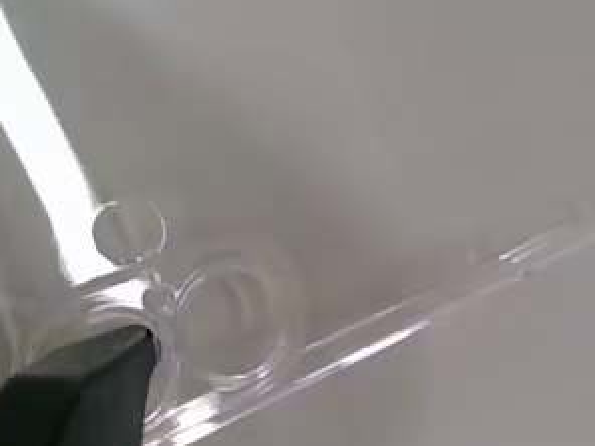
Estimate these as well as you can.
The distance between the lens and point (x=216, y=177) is 0.118 m.
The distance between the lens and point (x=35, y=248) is 0.106 m.
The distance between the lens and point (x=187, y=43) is 0.116 m.
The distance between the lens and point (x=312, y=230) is 0.126 m.
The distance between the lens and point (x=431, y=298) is 0.137 m.
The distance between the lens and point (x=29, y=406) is 0.070 m.
